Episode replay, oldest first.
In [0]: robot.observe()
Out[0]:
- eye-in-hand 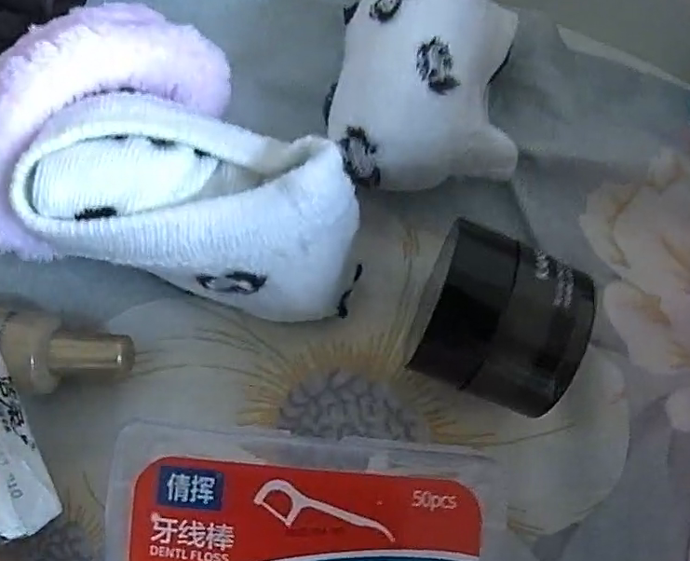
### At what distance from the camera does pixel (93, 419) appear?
0.155 m

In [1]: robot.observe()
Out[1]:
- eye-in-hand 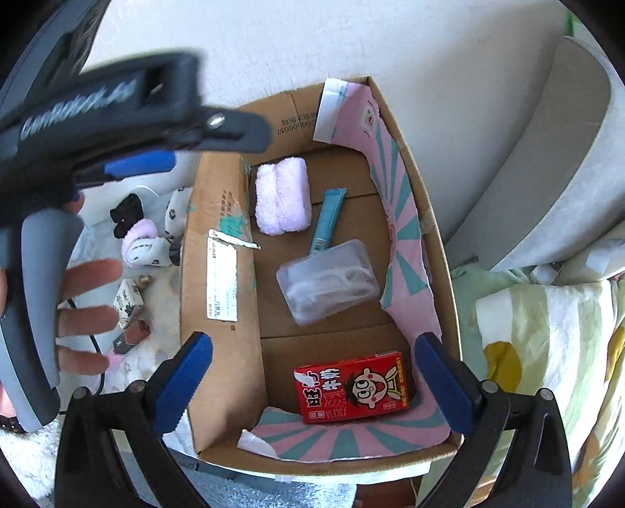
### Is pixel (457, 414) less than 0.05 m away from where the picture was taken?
no

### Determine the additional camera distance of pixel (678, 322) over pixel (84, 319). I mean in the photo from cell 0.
0.026 m

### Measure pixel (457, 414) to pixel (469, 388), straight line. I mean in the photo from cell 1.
0.011 m

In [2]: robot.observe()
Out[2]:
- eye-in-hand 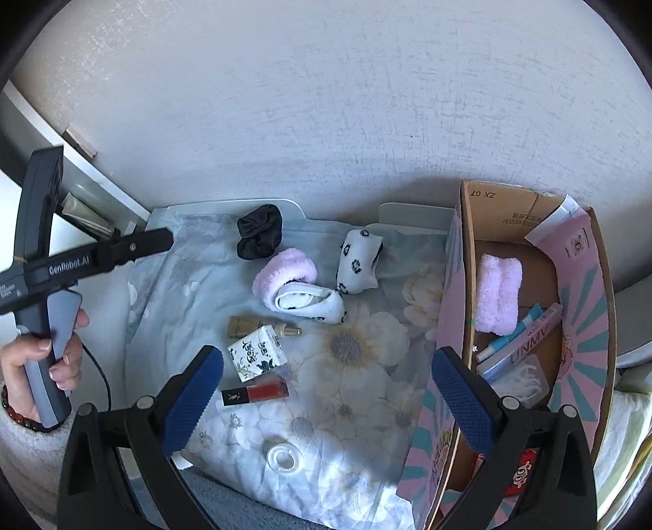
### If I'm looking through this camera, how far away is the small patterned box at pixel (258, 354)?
0.280 m

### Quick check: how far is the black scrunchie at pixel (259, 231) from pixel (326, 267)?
0.112 m

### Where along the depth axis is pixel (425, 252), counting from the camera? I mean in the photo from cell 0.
0.189 m

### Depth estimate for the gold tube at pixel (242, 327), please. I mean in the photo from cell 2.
0.331 m

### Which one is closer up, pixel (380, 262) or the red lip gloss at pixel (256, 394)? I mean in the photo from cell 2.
the red lip gloss at pixel (256, 394)

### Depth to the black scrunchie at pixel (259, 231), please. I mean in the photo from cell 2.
0.357 m

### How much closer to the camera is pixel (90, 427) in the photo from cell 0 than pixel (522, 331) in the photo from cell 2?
0.087 m

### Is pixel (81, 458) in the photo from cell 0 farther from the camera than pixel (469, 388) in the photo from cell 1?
yes

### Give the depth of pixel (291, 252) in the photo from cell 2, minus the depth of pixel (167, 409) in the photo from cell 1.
0.257 m

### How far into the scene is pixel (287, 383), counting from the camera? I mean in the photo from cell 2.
0.283 m

